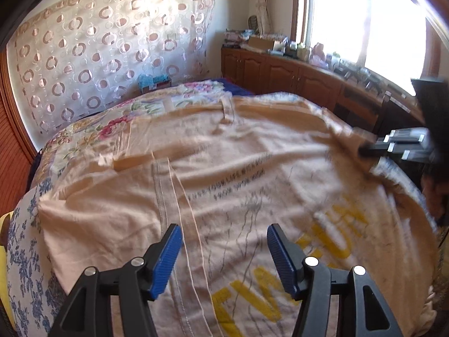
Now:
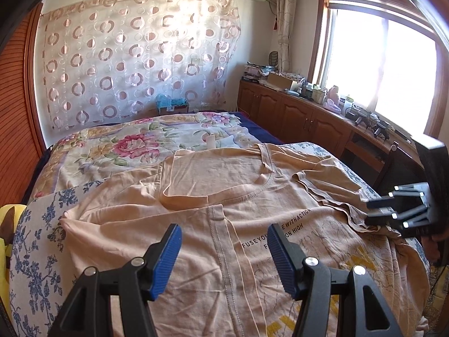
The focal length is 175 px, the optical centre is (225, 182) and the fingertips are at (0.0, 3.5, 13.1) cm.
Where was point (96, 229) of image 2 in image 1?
[62, 204]
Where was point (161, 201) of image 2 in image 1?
[114, 167]
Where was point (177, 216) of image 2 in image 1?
[124, 177]
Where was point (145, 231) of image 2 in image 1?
[98, 196]
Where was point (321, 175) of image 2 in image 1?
[292, 120]
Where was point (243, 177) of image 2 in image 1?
[200, 131]
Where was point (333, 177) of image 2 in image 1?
[307, 121]
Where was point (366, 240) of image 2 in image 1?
[352, 187]
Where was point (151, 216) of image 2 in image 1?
[102, 181]
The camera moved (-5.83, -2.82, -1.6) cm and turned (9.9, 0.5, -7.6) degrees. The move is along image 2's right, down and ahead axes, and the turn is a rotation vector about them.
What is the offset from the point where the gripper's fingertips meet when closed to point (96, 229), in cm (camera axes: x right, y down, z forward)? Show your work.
Match in image 1: (62, 204)
Lens distortion: too large to triangulate
Estimated depth ≈ 14.9 cm
Right of the camera ≈ -14.2 cm
Down from the camera ≈ 5.1 cm
From the fingertips = (right, down, depth) - fingertips = (-14.2, 5.1, 14.9) - (0.0, 3.5, 13.1) = (-14.2, 1.6, 1.8) cm
Would the fingertips close on that exact spot? no
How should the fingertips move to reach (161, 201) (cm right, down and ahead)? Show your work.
Match in image 1: (114, 167)
Lens distortion: too large to triangulate
Estimated depth ≈ 19.2 cm
Right of the camera ≈ -7.3 cm
Down from the camera ≈ 2.2 cm
From the fingertips = (right, down, depth) - fingertips = (-7.3, 2.2, 19.2) - (0.0, 3.5, 13.1) = (-7.3, -1.3, 6.1) cm
Would the fingertips close on that exact spot? no
